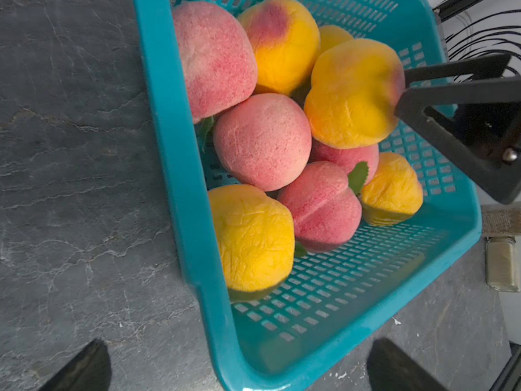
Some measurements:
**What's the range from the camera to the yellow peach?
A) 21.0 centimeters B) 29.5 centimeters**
A

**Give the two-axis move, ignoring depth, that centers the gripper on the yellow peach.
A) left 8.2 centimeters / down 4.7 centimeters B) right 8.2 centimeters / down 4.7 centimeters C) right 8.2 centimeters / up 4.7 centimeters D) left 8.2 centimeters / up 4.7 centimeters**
C

